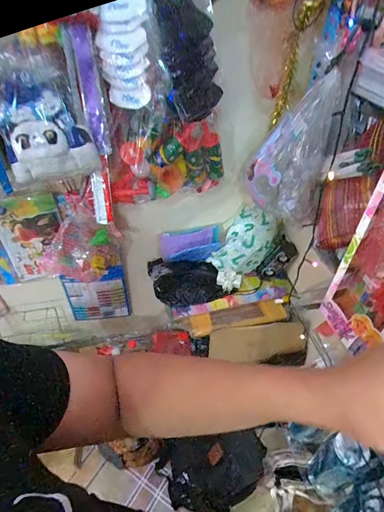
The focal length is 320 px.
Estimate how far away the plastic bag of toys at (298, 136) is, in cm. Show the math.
Edge pixels: (334, 67), (298, 224)
Physical size ≈ 39.4 cm
Size in the image = √((334 − 298)² + (224 − 67)²) = 161 px
Depth = focal length × physical size ÷ size in the image = 320 × 39.4 ÷ 161 = 78.3 cm
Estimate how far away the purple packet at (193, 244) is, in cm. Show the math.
Edge pixels: (159, 250), (221, 238)
Physical size ≈ 25.1 cm
Size in the image = √((221 − 159)² + (250 − 238)²) = 63 px
Depth = focal length × physical size ÷ size in the image = 320 × 25.1 ÷ 63 = 127.5 cm
